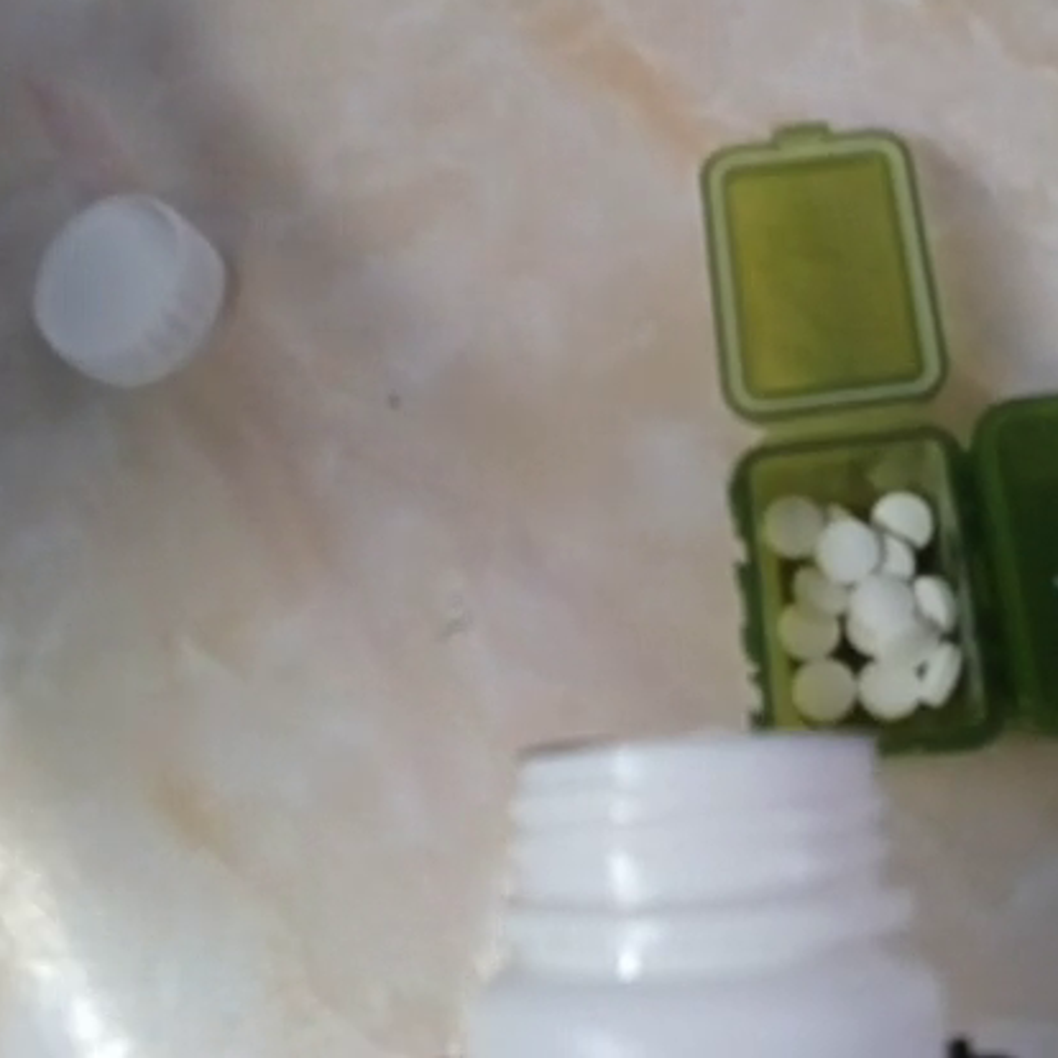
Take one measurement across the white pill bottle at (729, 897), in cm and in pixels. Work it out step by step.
Actual span: about 2.6 cm
Endpoints: (514, 897), (905, 897)
Span in pixels = 905 - 514 = 391 px
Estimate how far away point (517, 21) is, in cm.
21.8
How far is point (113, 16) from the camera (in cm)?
23.6
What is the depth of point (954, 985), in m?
0.152
